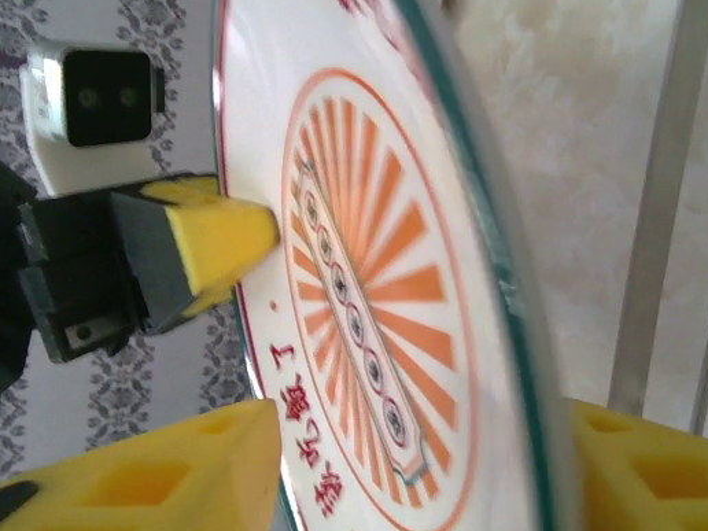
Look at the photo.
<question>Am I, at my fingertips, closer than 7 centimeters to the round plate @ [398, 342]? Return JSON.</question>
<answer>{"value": true}</answer>
